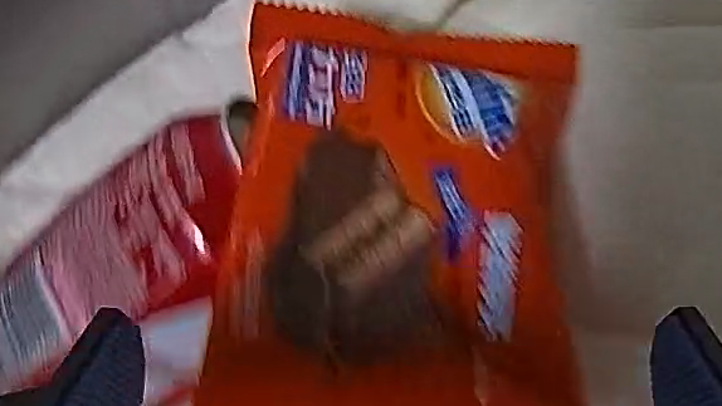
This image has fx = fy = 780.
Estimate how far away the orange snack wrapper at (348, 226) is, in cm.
16.5
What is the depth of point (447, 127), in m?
0.175
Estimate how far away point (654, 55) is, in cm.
19.5
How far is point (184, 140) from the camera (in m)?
0.184
